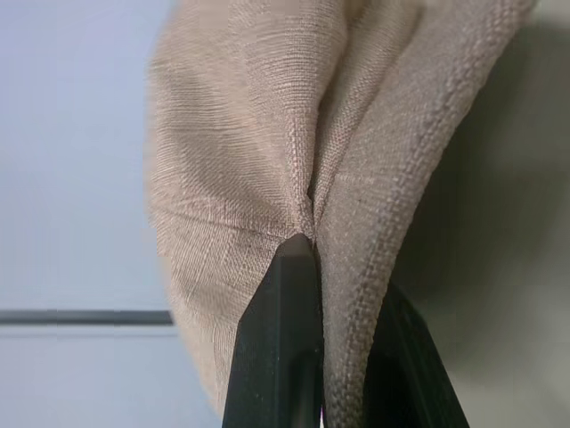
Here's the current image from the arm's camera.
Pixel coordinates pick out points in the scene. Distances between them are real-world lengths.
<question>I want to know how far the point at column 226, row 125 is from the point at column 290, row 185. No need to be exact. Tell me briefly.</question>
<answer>Just about 35mm.</answer>
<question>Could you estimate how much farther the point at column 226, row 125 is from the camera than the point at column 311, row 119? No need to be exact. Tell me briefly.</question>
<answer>Close to 23mm.</answer>
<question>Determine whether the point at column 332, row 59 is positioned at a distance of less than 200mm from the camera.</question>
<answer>Yes</answer>
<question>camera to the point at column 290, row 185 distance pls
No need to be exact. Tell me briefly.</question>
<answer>Maybe 99mm.</answer>
